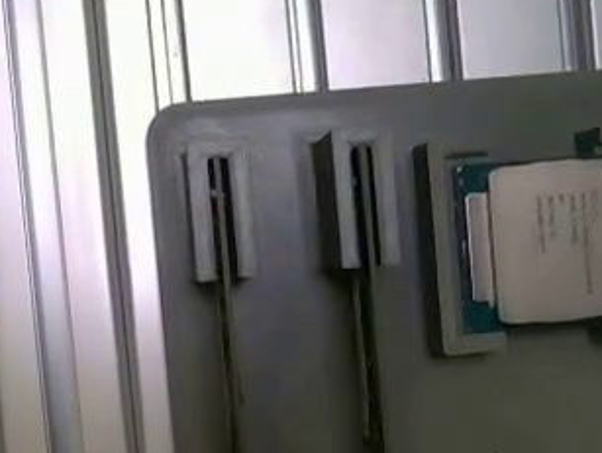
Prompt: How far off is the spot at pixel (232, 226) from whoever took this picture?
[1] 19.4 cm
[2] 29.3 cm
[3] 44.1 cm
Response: 1

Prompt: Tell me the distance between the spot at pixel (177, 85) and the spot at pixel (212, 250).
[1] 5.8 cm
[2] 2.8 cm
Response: 1

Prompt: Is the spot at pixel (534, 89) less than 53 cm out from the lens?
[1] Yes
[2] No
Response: 1

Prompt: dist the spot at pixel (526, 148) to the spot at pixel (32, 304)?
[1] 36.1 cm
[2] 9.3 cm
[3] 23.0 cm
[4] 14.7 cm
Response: 4

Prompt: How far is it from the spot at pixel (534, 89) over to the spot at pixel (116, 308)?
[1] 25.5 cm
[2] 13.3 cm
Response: 2

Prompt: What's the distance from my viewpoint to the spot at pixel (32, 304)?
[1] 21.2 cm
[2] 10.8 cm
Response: 1

